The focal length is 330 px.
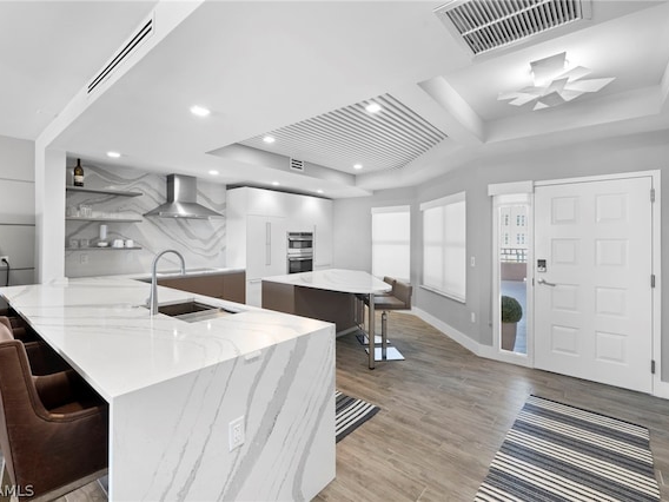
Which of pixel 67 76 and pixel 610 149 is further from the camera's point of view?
pixel 610 149

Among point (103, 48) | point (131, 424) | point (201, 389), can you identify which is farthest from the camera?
point (103, 48)

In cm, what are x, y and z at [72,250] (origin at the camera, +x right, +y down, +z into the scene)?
(-335, -1, 418)

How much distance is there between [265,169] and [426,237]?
9.94ft

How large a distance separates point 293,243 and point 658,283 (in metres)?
4.96

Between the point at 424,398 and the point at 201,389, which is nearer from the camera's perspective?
the point at 201,389

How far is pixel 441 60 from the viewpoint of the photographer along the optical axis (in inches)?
71.9

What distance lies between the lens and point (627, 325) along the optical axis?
128 inches

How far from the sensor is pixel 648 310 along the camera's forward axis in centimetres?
315

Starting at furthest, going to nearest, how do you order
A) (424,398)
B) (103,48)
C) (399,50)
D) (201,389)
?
1. (424,398)
2. (103,48)
3. (399,50)
4. (201,389)

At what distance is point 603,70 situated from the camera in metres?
2.56

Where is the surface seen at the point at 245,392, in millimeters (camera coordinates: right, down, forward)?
(-383, 608, 1420)

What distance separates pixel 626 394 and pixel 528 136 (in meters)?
2.59

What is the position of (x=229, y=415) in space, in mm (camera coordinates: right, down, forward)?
(-434, 675, 1359)

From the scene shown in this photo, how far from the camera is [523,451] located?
223 centimetres

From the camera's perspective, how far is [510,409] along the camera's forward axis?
2797 millimetres

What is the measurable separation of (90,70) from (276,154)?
2.42 metres

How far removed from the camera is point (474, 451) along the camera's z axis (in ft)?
7.31

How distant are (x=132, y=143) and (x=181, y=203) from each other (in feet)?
5.89

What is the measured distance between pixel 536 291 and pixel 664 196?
1.37 metres

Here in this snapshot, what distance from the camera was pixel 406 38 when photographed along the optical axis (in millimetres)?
1626

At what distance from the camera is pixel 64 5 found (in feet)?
5.79
